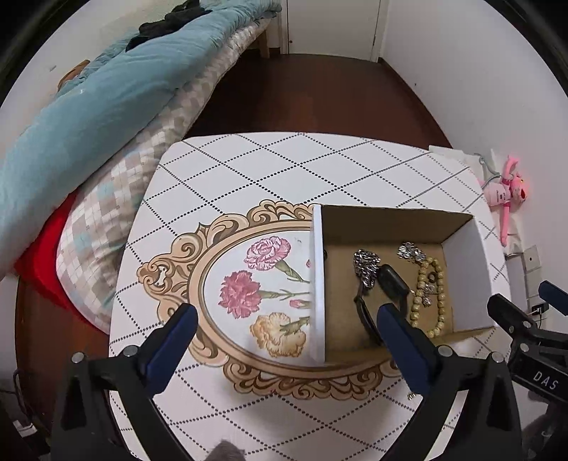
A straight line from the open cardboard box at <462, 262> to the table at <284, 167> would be 25.0cm long.
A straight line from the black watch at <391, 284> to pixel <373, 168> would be 16.9cm long.
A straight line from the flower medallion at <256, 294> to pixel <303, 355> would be 7.6cm long.
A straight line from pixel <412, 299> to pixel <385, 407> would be 12.1cm long.
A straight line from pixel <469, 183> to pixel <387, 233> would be 24.3cm long.
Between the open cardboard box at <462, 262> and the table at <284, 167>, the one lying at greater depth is the table.
